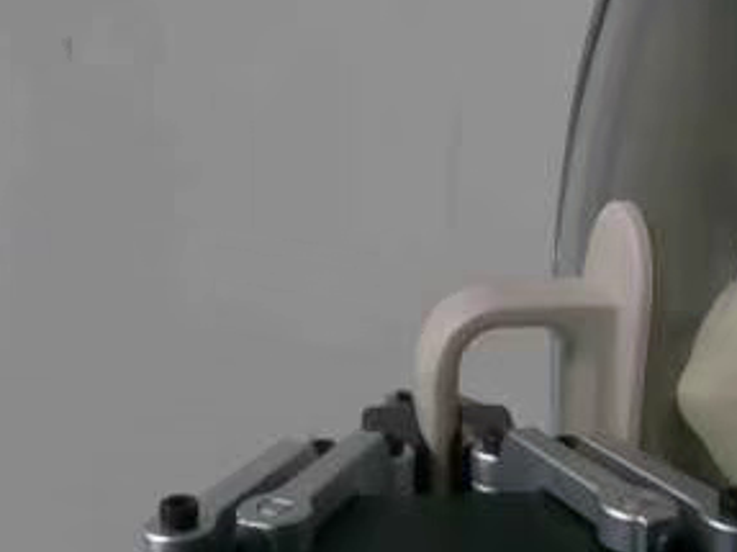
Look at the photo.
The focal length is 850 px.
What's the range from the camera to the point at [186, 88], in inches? 18.6
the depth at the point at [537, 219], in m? 0.489
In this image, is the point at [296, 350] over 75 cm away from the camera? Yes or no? no
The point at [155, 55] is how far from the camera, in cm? 46.8
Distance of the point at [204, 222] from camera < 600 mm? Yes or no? yes
